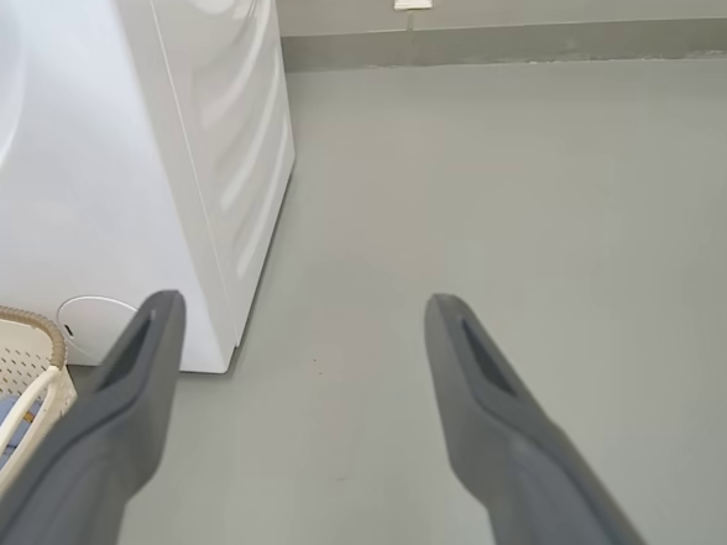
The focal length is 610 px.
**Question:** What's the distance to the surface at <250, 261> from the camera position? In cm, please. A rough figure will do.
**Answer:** The surface at <250, 261> sits about 67 cm away.

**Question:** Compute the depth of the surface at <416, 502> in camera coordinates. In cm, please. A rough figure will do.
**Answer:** 53 cm from the camera.

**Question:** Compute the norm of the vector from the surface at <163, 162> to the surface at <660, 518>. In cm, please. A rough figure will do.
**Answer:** Roughly 46 cm in a straight line.

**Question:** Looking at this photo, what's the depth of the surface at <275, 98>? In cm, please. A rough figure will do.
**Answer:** 75 cm, roughly.

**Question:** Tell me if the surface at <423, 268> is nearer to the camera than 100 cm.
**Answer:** Yes

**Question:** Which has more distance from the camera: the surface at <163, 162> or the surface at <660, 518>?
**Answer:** The more distant is the surface at <660, 518>.

